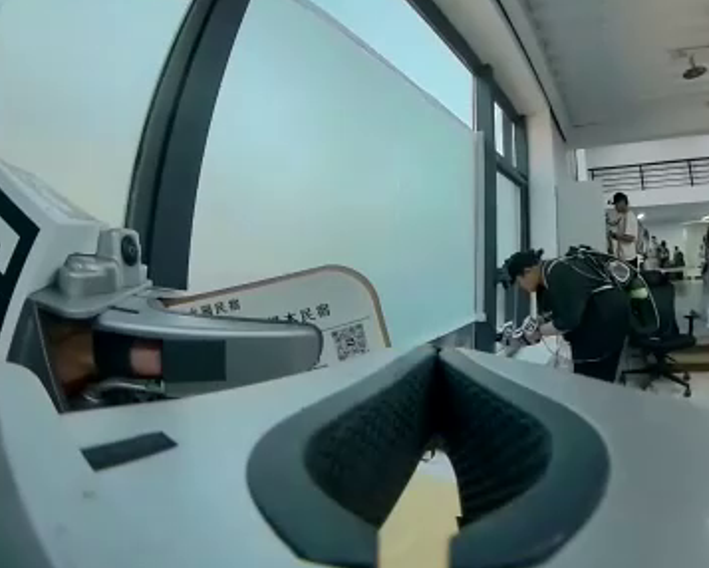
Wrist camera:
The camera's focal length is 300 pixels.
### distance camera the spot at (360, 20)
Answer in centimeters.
The spot at (360, 20) has a depth from the camera of 96.5 cm.

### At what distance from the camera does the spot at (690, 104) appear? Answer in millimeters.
The z-distance from the camera to the spot at (690, 104) is 1490 mm.

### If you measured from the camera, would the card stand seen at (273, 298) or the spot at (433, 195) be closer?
Between the card stand seen at (273, 298) and the spot at (433, 195), the one that comes first in depth is the card stand seen at (273, 298).

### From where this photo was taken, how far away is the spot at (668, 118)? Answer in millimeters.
From the viewpoint of this photo, the spot at (668, 118) is 1814 mm away.

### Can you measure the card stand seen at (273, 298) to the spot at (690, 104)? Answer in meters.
The spot at (690, 104) lies at a distance from the card stand seen at (273, 298) of about 4.149 m.

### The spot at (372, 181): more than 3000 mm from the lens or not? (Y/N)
N.

